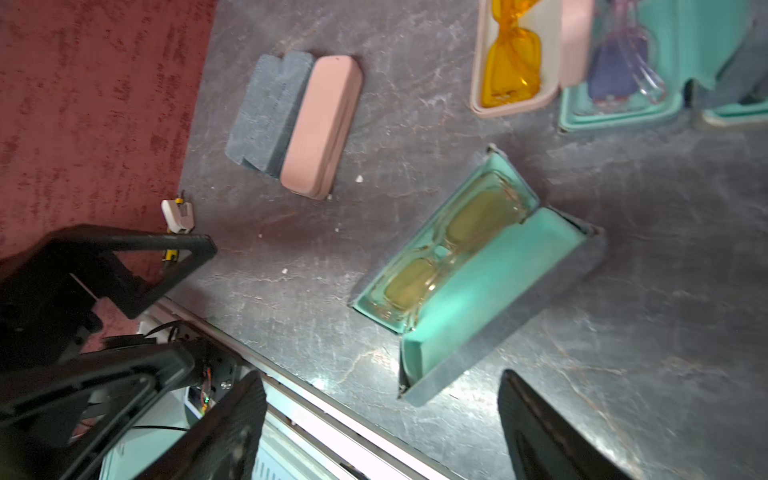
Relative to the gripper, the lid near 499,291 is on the right.
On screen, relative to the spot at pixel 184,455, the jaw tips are higher.
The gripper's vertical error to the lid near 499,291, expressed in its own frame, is 0.045 m down.
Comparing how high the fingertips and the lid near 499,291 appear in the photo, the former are lower.
